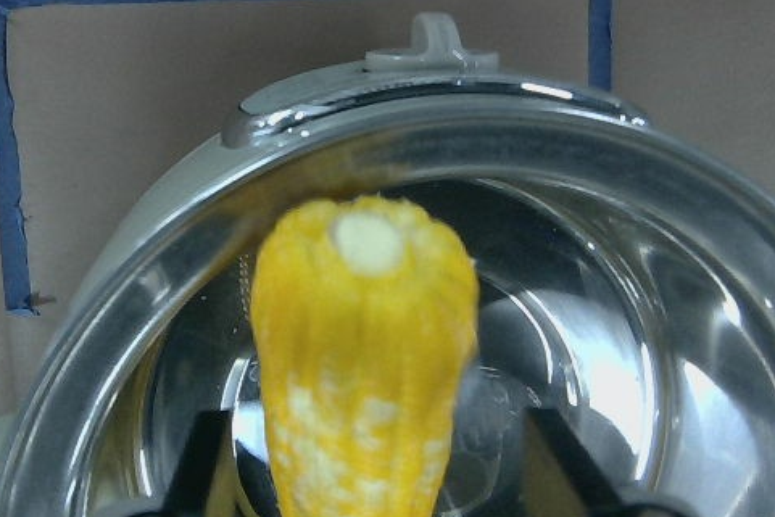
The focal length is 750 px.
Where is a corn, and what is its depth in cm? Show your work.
Position in the image: (364, 285)
Endpoints: (261, 380), (458, 380)
Apparent span = 458 − 261 = 197 px
True span ≈ 4.9 cm
Distance = focal length × true span ÷ apparent span = 750 × 4.9 ÷ 197 = 18.7 cm
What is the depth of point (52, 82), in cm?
29.1
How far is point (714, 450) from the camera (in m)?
0.243
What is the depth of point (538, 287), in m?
0.271
